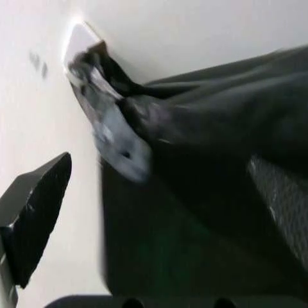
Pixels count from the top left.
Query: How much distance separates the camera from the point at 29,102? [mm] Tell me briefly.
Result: Looks like 297 millimeters.
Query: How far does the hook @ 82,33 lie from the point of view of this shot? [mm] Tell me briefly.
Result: Around 229 millimeters.
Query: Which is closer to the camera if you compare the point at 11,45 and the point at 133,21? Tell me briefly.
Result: It looks like the point at 133,21 is nearer.
